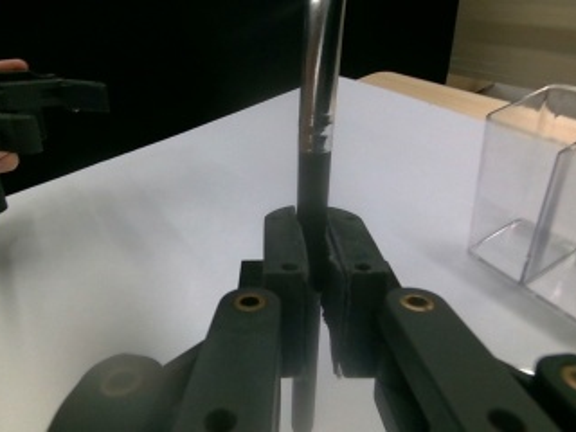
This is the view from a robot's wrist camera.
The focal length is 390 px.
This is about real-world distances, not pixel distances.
Operator: Give me the direct distance from the spot at pixel x=224, y=130 to the spot at pixel x=515, y=134.
Robot: 366 millimetres
Operator: Along the viewing direction, how far away is the spot at pixel x=566, y=159?
Robot: 187 millimetres
Operator: Tell me how far into the scene the spot at pixel x=224, y=130 sits, measured from the camera.
Robot: 503 millimetres
Operator: checking depth order, the spot at pixel x=364, y=38 or the spot at pixel x=515, y=134 nearer the camera?
Robot: The spot at pixel x=515, y=134
Operator: The spot at pixel x=492, y=67 vs the spot at pixel x=38, y=107, which is nearer the lens?
Robot: The spot at pixel x=38, y=107
Operator: What is the depth value of the spot at pixel x=29, y=146?
Robot: 233 millimetres
Operator: The spot at pixel x=364, y=38 to the spot at pixel x=492, y=67, how far?
Robot: 733 millimetres
